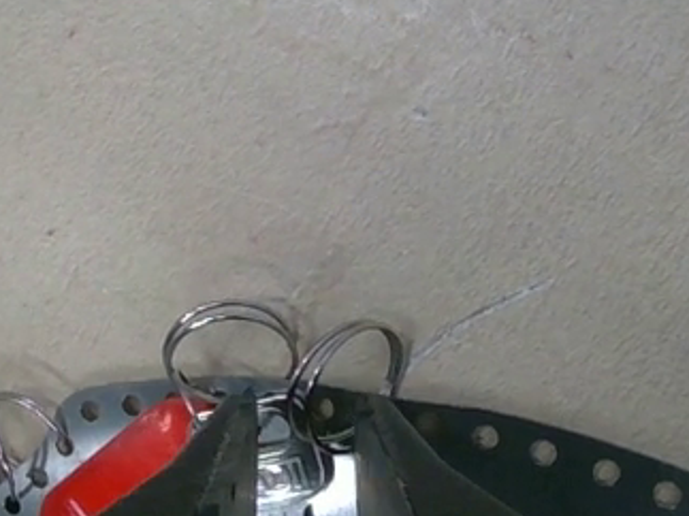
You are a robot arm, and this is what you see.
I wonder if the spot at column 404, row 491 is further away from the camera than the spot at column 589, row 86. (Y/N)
N
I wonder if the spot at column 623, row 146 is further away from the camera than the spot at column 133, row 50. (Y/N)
N
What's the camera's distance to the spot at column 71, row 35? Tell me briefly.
0.170 metres.
